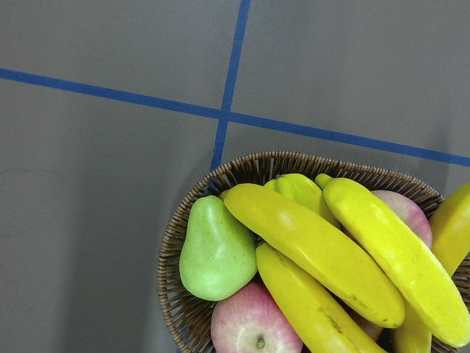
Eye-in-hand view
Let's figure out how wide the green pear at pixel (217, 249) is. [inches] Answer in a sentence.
A gripper closing on the green pear at pixel (217, 249) needs an opening of about 2.5 in.
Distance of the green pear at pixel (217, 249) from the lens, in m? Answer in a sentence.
In camera coordinates, the green pear at pixel (217, 249) has a depth of 0.284 m.
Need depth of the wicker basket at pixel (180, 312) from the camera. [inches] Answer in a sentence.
Measured from the camera, the wicker basket at pixel (180, 312) is 12.6 in away.
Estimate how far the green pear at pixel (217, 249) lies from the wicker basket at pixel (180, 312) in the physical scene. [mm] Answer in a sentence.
From the wicker basket at pixel (180, 312) to the green pear at pixel (217, 249) it is 86 mm.
